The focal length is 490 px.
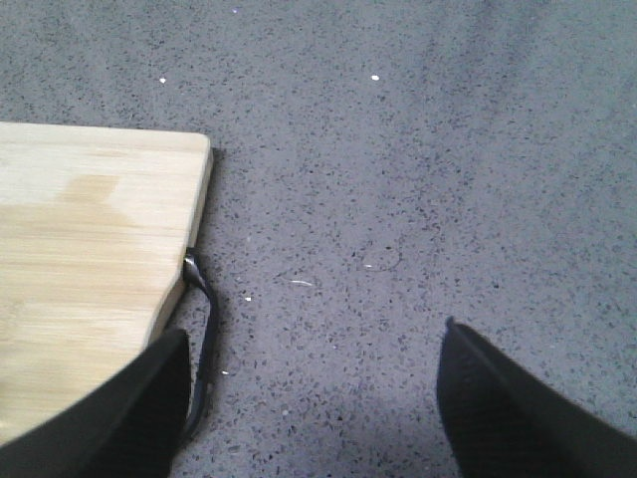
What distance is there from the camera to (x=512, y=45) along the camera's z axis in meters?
0.40

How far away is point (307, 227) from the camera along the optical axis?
27.8cm

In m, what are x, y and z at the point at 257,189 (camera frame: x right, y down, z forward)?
(-0.039, -0.023, 0.294)

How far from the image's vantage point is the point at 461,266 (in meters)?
0.27

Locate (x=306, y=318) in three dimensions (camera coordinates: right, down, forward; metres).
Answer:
(-0.008, 0.045, 0.245)

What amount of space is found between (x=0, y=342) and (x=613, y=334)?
0.29m

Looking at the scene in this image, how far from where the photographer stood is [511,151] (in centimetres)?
32.2

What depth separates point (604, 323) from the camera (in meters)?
0.25

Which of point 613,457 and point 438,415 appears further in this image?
point 438,415

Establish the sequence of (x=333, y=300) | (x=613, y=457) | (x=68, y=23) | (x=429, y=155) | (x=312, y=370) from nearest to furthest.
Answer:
(x=613, y=457) < (x=312, y=370) < (x=333, y=300) < (x=429, y=155) < (x=68, y=23)

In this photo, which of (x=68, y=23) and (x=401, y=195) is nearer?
(x=401, y=195)

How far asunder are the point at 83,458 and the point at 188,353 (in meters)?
0.04

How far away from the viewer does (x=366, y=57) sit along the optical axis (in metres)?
0.38

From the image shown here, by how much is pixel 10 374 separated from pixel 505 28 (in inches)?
16.38

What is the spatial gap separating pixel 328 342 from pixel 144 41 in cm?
28.0

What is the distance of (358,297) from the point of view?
25.3cm

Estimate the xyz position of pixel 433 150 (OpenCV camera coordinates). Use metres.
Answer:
(0.073, -0.051, 0.320)

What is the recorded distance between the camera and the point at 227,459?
0.21 m

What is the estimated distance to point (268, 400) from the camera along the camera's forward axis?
22.0 centimetres

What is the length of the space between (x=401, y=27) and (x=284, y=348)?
29.2 centimetres

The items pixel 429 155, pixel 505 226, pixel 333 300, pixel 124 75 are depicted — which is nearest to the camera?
pixel 333 300

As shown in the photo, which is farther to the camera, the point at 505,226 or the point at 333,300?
the point at 505,226

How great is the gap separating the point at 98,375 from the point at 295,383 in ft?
0.28
